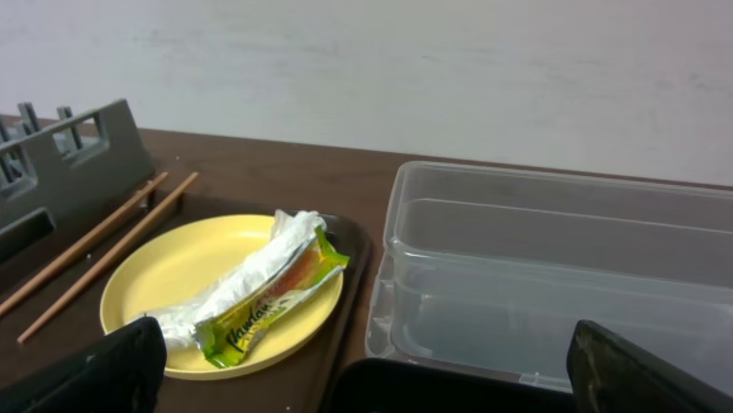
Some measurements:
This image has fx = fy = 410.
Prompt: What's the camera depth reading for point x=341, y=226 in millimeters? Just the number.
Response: 428

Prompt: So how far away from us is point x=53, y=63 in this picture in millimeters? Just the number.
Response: 638

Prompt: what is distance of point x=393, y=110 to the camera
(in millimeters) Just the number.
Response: 590

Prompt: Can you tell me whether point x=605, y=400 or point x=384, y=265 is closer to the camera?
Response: point x=605, y=400

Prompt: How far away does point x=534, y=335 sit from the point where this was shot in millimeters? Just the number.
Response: 302

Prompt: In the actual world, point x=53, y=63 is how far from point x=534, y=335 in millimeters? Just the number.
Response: 775

